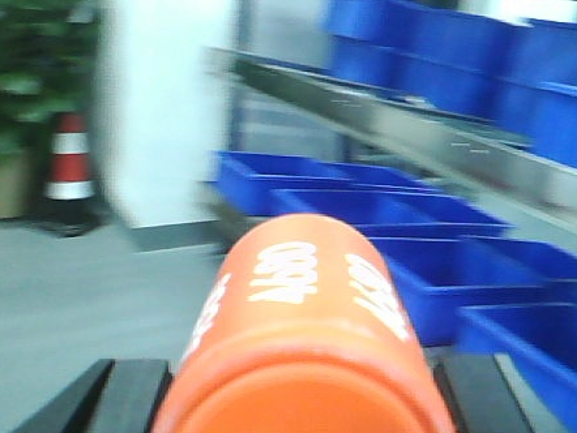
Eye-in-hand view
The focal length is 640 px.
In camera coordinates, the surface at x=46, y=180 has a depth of 2900 mm.
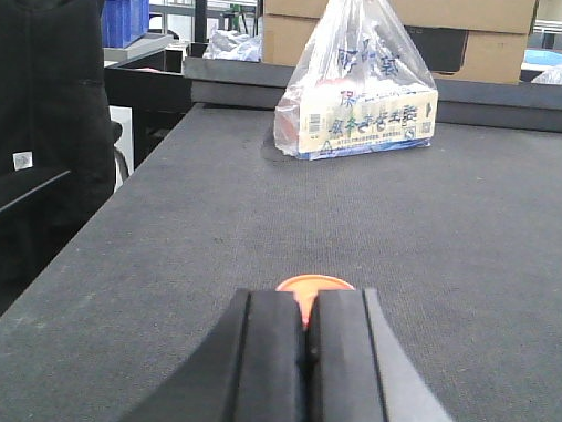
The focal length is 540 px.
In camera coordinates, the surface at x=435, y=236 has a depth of 526 mm.
